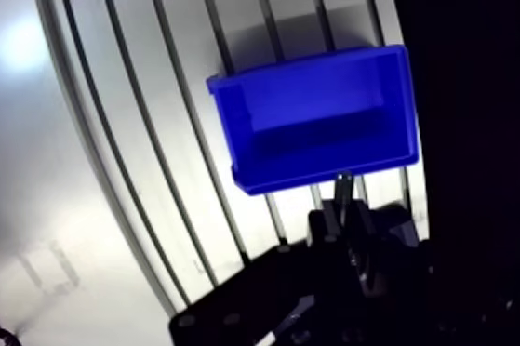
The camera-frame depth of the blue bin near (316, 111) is 13.7 in.
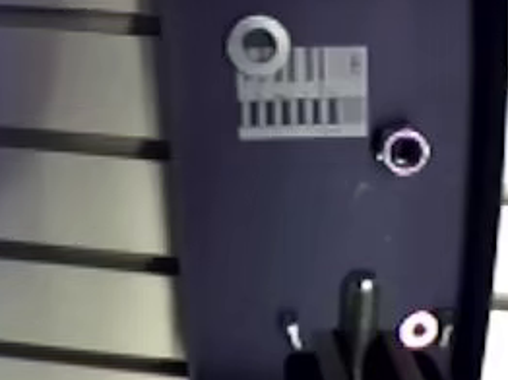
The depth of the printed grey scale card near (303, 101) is 11.0 in.
